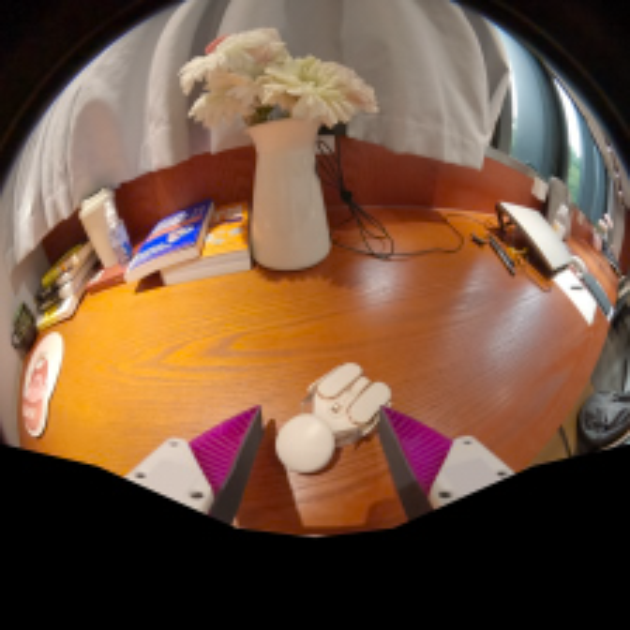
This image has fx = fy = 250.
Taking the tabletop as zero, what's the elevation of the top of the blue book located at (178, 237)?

approximately 6.3 centimeters

